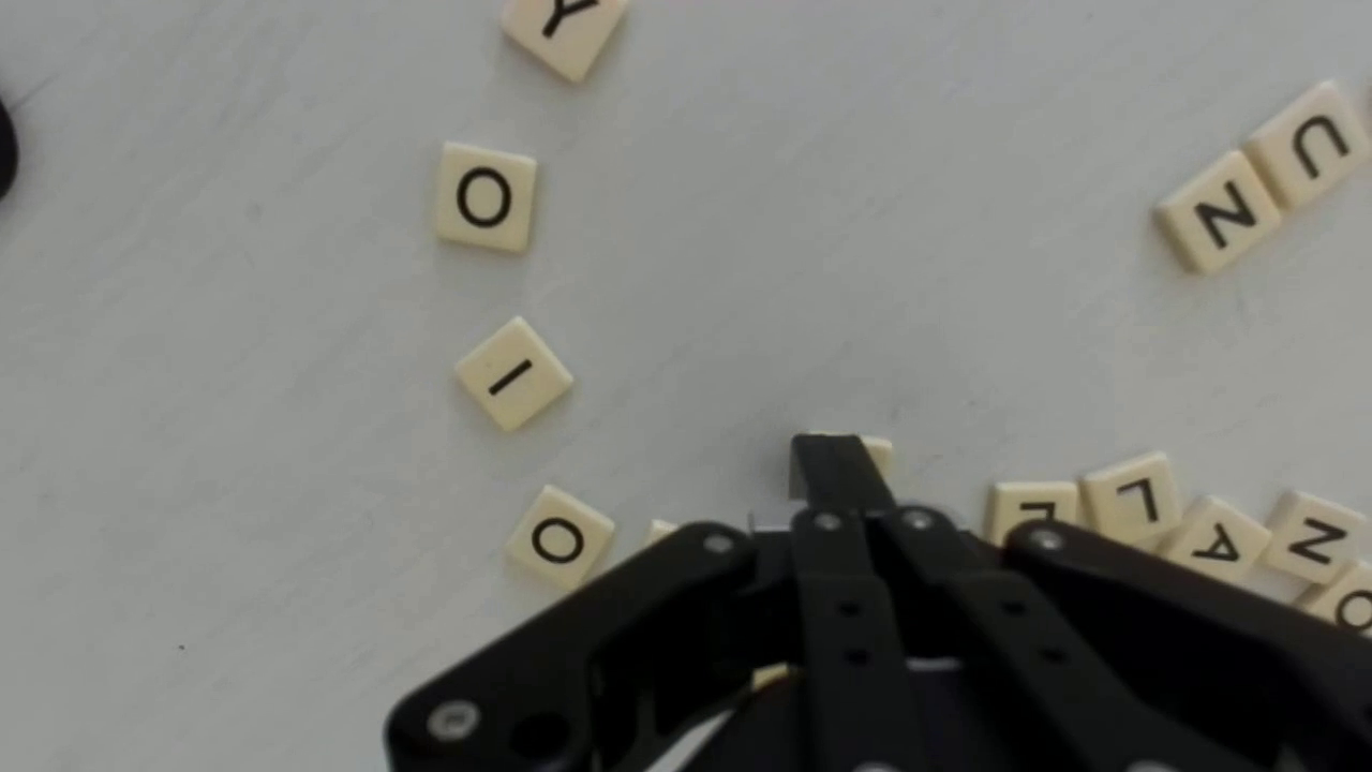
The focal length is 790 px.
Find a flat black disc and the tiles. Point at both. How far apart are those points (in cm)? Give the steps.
Flat black disc: at (4, 151), depth ≈ 15.3 cm
Tiles: at (486, 198), depth ≈ 15.7 cm
Gap across the image ≈ 9.3 cm
Depth gap = 15.7 − 15.3 = 0.4 cm
Straight-line distance = √(gap across the image² + depth gap²) = √(9.3² + 0.4²) = 9.3 cm
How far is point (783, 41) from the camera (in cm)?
15.5
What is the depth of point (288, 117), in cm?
15.5
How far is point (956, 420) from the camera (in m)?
0.176
